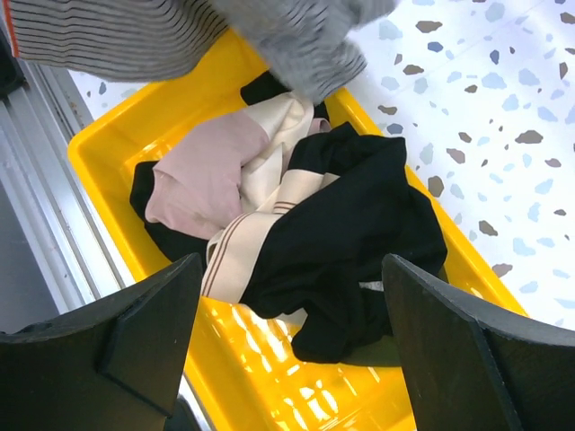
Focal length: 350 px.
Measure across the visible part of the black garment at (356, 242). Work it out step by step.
Physical span ~ 18.4 cm
Edges: (314, 361), (393, 138)
Span in pixels = sqrt((393 - 314)**2 + (361 - 138)**2) = 237 px
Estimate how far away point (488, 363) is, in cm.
6.8
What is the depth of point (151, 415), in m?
0.097
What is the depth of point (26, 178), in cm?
40.0
